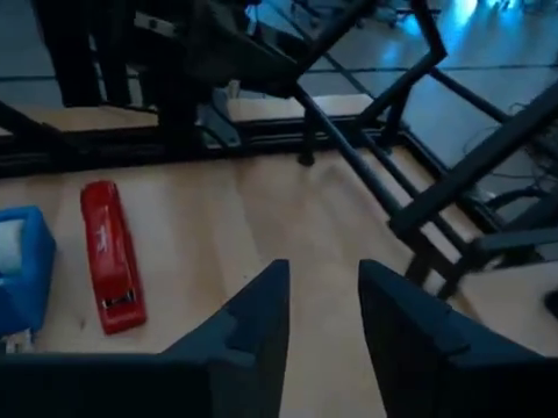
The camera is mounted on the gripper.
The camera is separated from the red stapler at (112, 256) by 34.3 cm.
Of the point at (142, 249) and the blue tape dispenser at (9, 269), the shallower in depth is the blue tape dispenser at (9, 269).
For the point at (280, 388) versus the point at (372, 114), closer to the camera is the point at (280, 388).
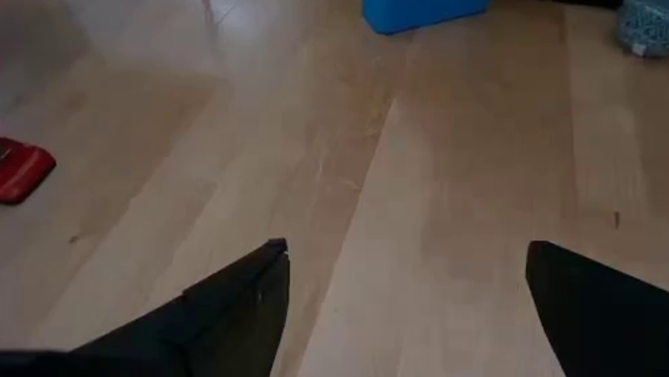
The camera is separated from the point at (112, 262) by 24.3 cm.
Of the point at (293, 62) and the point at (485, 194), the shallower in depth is the point at (485, 194).
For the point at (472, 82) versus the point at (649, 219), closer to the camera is the point at (649, 219).
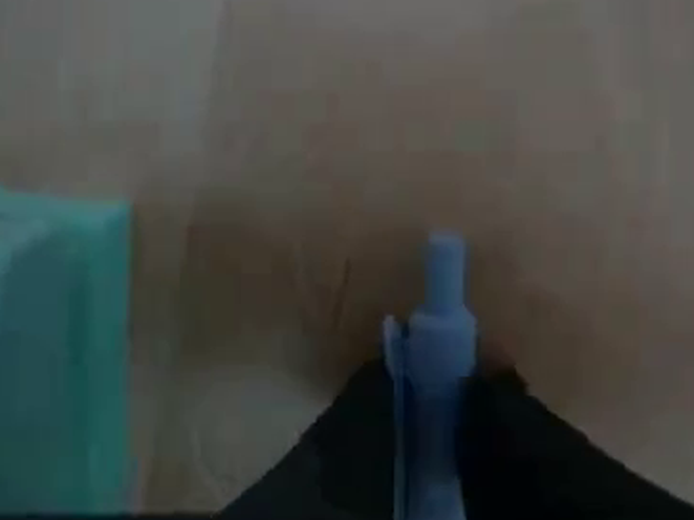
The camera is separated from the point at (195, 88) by 8.4 cm.
